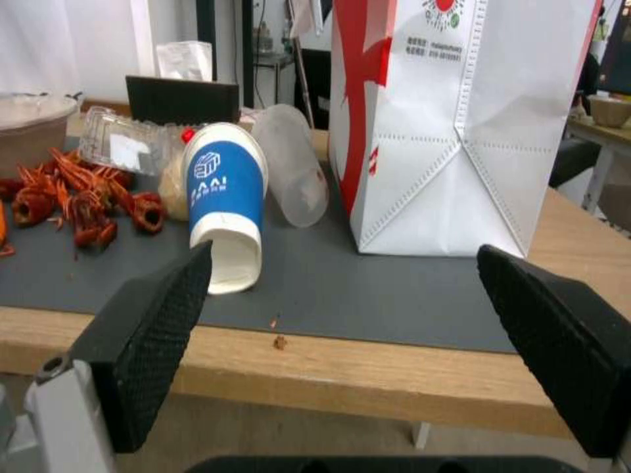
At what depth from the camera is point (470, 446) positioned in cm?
107.9

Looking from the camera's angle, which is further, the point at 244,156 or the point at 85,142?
the point at 85,142

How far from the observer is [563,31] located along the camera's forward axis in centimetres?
28.4

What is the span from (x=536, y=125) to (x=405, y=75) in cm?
14.0

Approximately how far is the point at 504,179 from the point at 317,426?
91.7 centimetres

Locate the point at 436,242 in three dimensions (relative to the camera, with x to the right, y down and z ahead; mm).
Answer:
(130, 3, 346)

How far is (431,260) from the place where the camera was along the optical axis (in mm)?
344

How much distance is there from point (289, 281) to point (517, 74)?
0.848ft

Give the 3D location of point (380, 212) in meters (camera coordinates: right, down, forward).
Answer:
(0.065, -0.020, 0.327)

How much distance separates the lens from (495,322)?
0.271m

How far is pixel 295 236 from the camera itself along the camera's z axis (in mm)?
365

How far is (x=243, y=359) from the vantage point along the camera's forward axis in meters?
0.223

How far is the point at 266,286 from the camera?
28.8 centimetres

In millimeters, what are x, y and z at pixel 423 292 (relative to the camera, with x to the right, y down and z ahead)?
(99, 38, 297)

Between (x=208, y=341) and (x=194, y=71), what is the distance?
64.1 centimetres

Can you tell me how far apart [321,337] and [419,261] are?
0.150m

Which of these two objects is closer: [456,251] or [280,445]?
[456,251]

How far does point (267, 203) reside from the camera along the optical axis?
16.81 inches

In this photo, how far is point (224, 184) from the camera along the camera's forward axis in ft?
0.911

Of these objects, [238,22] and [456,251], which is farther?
[238,22]

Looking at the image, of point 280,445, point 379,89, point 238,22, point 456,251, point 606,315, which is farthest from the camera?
point 238,22

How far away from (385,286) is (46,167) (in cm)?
42.7

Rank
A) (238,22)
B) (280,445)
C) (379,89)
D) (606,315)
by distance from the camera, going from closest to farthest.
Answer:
(606,315) → (379,89) → (280,445) → (238,22)
